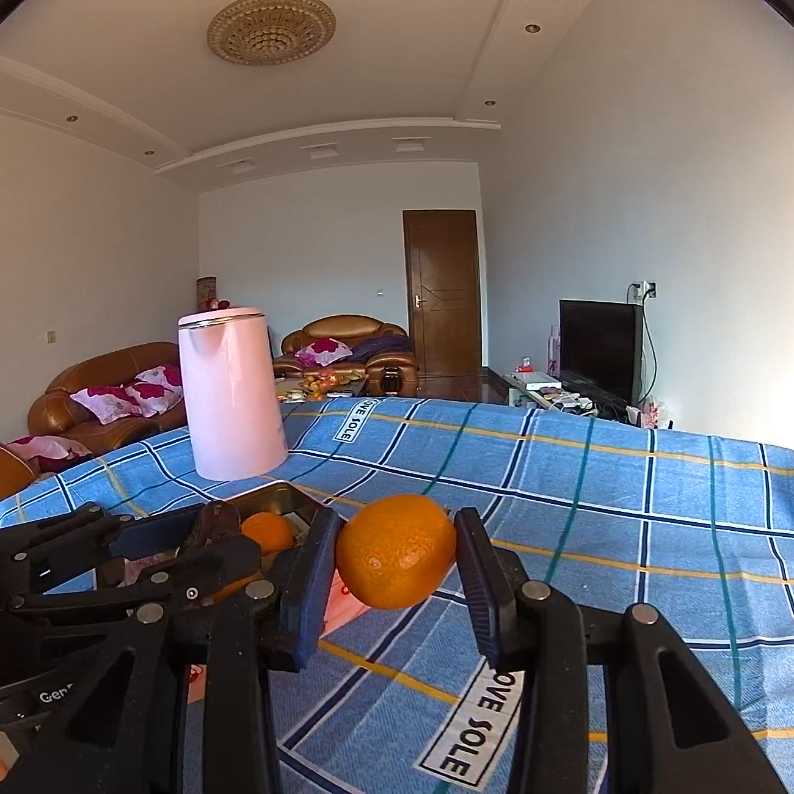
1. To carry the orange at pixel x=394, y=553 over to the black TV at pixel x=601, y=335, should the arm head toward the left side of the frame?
no
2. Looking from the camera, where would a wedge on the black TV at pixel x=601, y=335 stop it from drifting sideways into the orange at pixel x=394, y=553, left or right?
left
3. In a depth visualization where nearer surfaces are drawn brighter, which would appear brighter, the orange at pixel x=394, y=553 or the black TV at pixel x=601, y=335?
the orange
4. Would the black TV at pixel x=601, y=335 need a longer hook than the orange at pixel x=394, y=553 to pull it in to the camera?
yes
